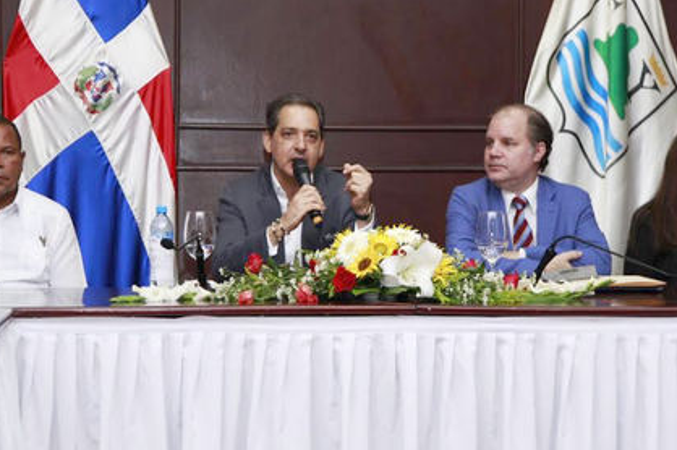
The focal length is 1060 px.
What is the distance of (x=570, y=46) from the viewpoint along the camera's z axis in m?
4.57

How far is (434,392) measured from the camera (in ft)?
7.85

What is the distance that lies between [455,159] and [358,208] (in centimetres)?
170

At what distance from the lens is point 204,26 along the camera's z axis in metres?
4.74

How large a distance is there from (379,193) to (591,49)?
3.69 feet

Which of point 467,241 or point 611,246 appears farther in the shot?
point 611,246

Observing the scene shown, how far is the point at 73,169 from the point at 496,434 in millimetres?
2499

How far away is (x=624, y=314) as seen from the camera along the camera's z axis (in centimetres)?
243

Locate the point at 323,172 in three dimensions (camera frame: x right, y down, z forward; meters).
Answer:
(-0.05, -0.18, 3.59)

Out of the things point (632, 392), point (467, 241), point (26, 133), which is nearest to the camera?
point (632, 392)

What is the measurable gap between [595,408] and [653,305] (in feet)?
1.00

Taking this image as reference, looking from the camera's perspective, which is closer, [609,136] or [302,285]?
[302,285]

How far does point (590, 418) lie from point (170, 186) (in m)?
2.44

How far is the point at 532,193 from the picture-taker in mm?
3573

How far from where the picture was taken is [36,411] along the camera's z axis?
2328 mm

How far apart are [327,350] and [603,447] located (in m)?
0.66

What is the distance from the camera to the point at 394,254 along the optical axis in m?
2.48

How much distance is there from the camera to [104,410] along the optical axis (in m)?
2.34

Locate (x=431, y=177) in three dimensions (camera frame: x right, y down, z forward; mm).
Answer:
(426, -219, 4854)

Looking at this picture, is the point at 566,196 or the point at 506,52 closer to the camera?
the point at 566,196

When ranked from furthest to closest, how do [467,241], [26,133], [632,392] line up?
[26,133]
[467,241]
[632,392]

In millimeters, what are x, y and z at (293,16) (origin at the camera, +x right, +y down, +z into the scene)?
(-202, -944, 4780)

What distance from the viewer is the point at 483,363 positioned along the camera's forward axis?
2405mm
